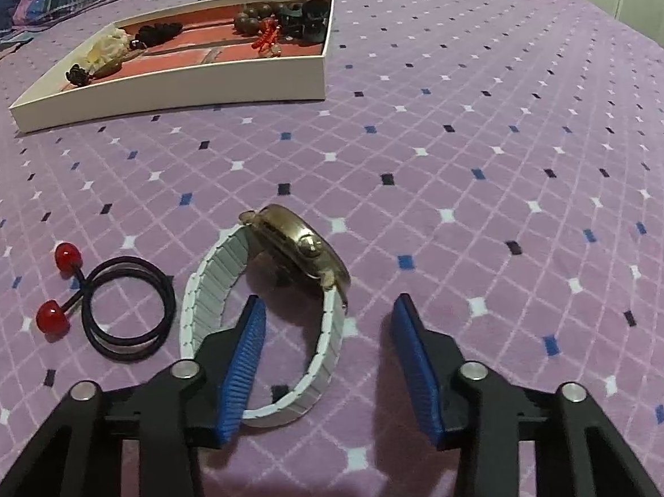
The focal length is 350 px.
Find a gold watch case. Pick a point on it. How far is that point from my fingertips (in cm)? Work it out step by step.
Where the fingertips would meet: at (327, 314), depth ≈ 12.9 cm
Gold watch case: at (283, 234), depth ≈ 11.3 cm
Forward = object depth - fingertip depth = 11.3 - 12.9 = -1.6 cm
Right of the fingertips ≈ -1.4 cm
Down from the fingertips ≈ -3.1 cm
Total distance = sqrt(forward^2 + right^2 + down^2) = sqrt((-1.6)^2 + (-1.4)^2 + (-3.1)^2) = 3.8 cm
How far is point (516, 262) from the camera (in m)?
0.141
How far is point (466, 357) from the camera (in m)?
0.114
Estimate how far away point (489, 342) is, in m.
0.117
